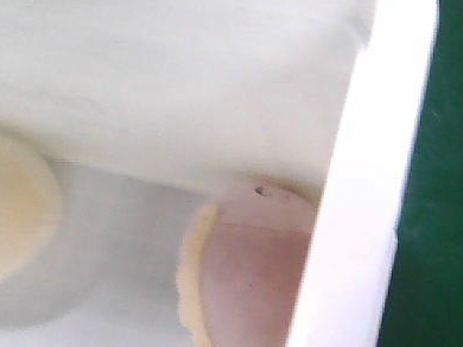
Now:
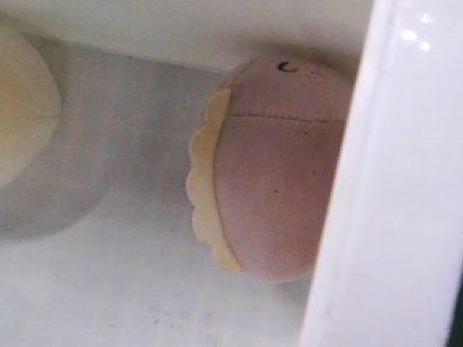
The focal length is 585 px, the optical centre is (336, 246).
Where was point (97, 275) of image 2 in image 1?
out of view
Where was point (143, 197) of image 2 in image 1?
[127, 293]
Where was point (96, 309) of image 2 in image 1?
out of view
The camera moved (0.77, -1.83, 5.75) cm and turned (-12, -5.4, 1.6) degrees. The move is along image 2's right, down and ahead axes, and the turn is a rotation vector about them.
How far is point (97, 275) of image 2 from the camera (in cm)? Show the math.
Same point in image 1: out of view, so can't triangulate
Estimated depth ≈ 30.1 cm
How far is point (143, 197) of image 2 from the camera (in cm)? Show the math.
Same point in image 1: (127, 293)
Lens distortion: small
Corrected for the turn = (127, 293) rotated by (12, 5.4, -1.6) degrees = (186, 175)
Disparity in x = 186 - 143 = 43 px
Pixels from centre = 186 - 336 = -150 px
Depth = (focal length * move right - pixels from centre * move ahead) / disparity = (585 * 0.77 - (-150) * 5.75) / 43 = (450.45 - (-862.5)) / 43 = 1312.95 / 43 = 30.5 cm
